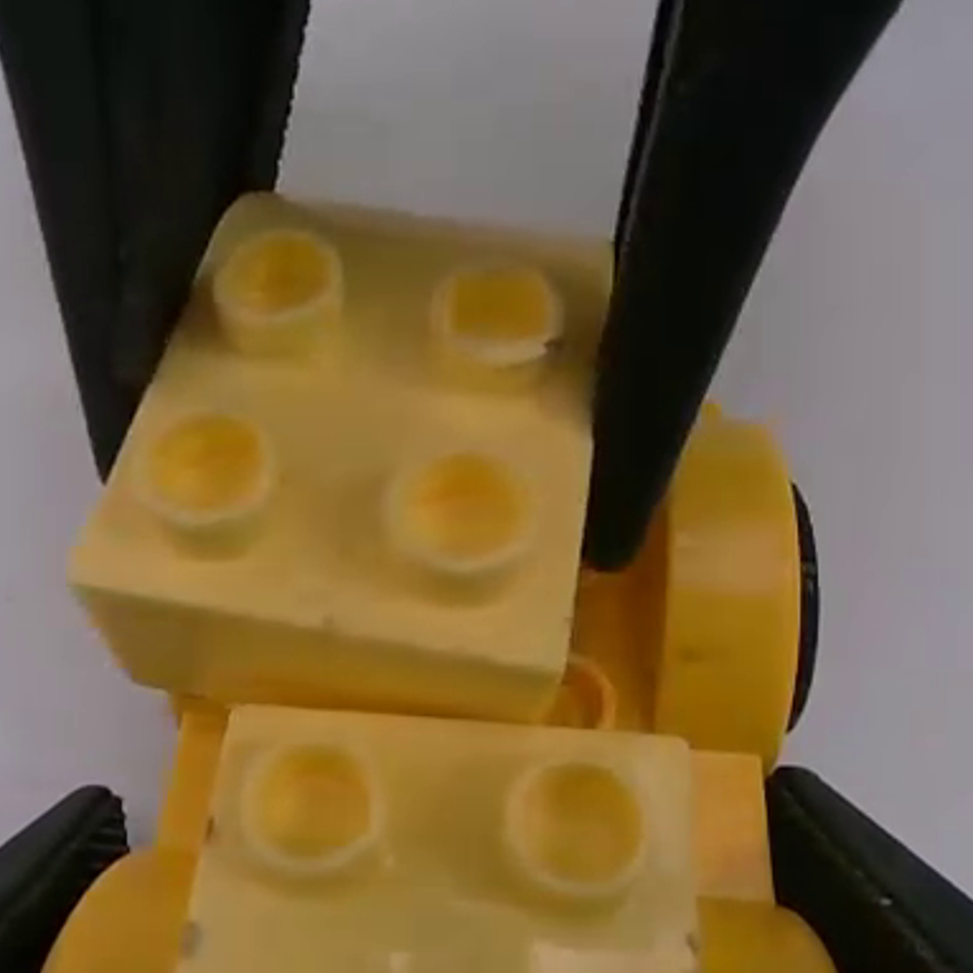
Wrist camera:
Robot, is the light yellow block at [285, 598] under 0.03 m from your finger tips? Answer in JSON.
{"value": false}
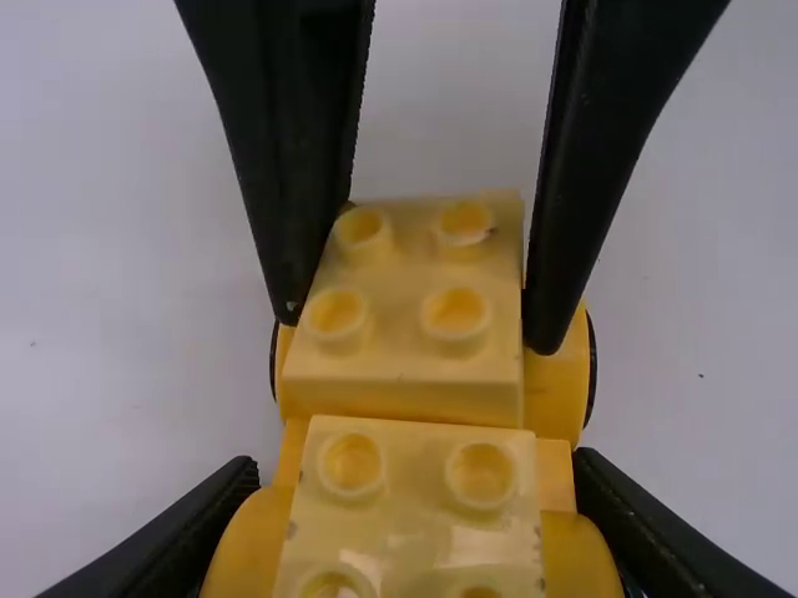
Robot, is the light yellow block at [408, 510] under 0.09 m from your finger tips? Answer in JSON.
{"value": true}
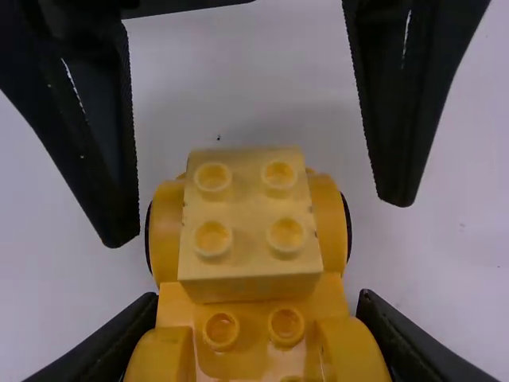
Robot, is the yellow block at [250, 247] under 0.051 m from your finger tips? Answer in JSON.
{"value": true}
